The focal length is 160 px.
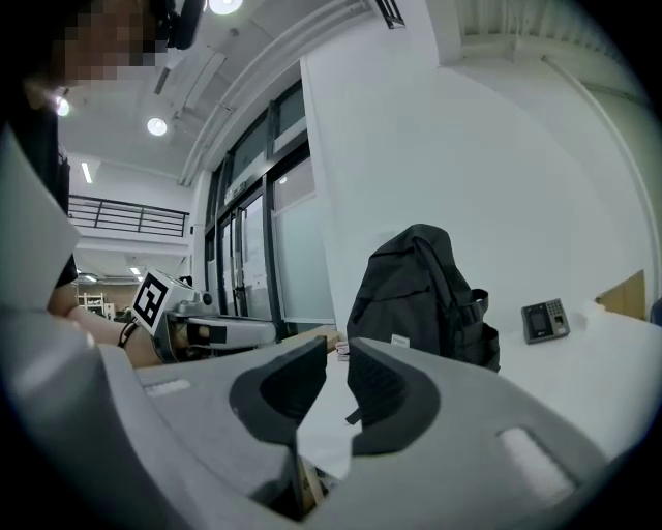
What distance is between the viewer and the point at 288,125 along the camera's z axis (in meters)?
1.817

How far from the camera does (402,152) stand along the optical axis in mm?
697

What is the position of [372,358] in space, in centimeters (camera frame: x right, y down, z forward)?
(2.2, 5.1, 7.4)

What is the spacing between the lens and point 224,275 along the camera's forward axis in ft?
7.699

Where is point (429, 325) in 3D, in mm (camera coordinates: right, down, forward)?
(141, 92, 197)

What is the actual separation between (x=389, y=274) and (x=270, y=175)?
6.522 ft

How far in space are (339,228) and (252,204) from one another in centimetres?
167.6

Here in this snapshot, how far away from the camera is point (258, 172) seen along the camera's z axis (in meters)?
1.793

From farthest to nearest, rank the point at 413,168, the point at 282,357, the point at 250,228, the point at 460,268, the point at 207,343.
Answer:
the point at 250,228
the point at 413,168
the point at 460,268
the point at 207,343
the point at 282,357

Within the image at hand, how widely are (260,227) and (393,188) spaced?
1.614 meters

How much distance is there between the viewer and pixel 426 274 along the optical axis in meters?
0.234

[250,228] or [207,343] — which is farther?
[250,228]

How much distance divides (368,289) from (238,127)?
3998mm

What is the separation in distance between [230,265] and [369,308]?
234.6 cm

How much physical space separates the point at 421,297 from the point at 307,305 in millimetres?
1254

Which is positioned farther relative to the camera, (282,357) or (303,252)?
(303,252)

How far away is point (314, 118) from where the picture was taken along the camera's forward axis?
102.0cm

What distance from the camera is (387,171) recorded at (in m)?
0.742

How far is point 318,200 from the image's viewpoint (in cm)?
94.8

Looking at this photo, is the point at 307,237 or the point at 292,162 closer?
the point at 307,237

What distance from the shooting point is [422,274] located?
0.246m

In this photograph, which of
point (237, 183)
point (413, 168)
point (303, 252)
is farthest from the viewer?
point (237, 183)

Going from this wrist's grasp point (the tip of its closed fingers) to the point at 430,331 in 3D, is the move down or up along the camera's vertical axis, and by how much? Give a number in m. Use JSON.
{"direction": "down", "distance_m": 0.046}

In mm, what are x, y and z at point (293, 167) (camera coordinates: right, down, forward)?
(-452, -1101, 1619)

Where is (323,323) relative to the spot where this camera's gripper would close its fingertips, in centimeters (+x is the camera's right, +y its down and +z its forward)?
(-7.1, 46.7, 117.5)

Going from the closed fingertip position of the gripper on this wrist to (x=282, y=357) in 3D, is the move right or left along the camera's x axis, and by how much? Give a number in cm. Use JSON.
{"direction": "left", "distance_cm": 1.9}

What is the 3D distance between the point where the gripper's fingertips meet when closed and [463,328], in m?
0.207
